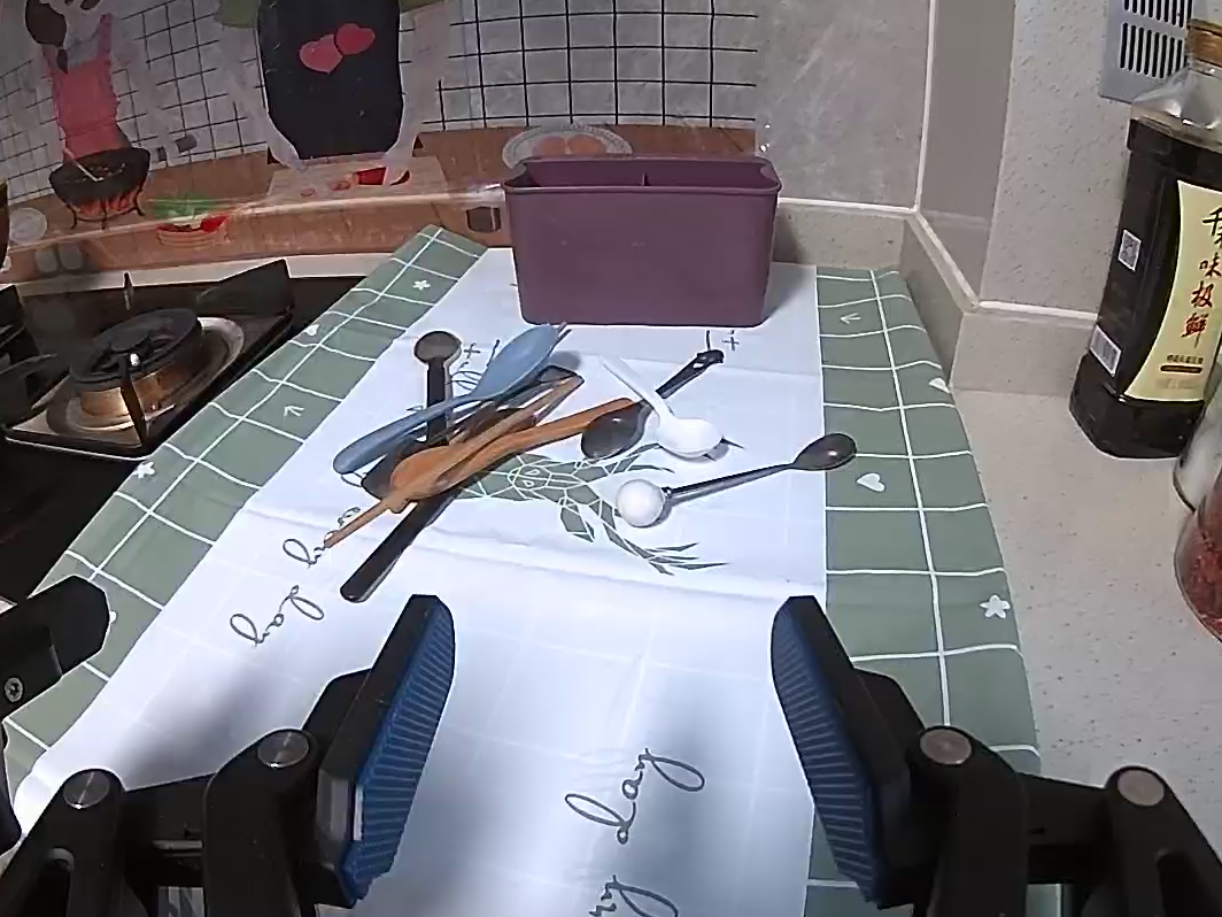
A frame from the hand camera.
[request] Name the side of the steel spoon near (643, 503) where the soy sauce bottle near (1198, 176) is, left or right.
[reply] Right.
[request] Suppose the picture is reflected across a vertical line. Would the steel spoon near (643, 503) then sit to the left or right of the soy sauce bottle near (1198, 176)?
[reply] Right.
